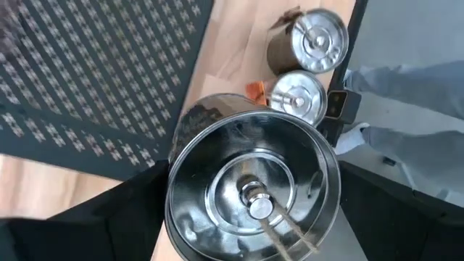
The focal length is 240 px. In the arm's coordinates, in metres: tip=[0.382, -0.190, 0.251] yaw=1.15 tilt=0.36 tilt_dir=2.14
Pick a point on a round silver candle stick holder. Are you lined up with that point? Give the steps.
Round silver candle stick holder: pixel (253, 180)
Spot straight below the gripper: (255, 173)
Gap right in the image ≈ -0.004 m
Gap up in the image ≈ 0.000 m
Image right, in the arm's axes = (cos(yaw), sin(yaw)) = (cos(1.15), sin(1.15)) = (0.408, 0.913)
Image up, in the arm's axes = (-sin(yaw), cos(yaw)) = (-0.913, 0.408)
Move = gap right × image right + gap up × image up = -0.004 × (0.408, 0.913) + 0.000 × (-0.913, 0.408) = (-0.002, -0.004) m
Target = tip + move = (0.382, -0.190) + (-0.002, -0.004) = (0.380, -0.194) m
Distance to move = √((-0.002)² + (-0.004)²) = 0.004 m
Lined up (within 0.02 m)? 0.004 < 0.02, so yes
